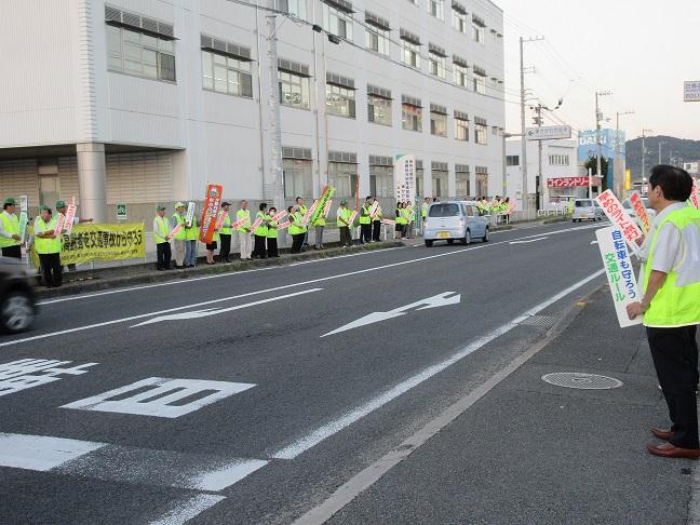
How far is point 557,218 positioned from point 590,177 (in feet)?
62.8

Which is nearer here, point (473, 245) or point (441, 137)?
point (473, 245)

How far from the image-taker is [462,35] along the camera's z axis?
5981 cm

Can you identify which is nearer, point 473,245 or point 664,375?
point 664,375

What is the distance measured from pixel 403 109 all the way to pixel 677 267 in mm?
45304

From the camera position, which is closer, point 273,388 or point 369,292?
point 273,388

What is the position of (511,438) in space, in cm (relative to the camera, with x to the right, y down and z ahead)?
(113, 123, 508)

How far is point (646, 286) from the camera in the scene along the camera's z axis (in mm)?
4730

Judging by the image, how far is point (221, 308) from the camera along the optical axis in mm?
12031

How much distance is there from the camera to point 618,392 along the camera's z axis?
6.28 meters

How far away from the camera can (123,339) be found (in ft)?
30.4

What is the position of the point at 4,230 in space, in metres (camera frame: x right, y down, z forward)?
(-7.09, -0.65, 14.88)

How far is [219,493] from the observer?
428 cm

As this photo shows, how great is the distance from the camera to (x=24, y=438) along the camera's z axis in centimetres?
534

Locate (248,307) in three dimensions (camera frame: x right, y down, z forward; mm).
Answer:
(-1684, 748, 12086)

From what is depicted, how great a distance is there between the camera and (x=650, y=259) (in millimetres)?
4625

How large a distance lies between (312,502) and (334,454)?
32.9 inches

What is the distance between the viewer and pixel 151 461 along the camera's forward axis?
4.83 metres

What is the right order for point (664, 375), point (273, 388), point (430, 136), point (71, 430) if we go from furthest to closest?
point (430, 136), point (273, 388), point (71, 430), point (664, 375)

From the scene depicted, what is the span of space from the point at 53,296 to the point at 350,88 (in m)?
29.5

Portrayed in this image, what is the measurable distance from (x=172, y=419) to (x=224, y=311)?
232 inches

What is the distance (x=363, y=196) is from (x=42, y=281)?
28639 mm

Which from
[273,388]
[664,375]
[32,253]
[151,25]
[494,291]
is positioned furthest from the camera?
[151,25]
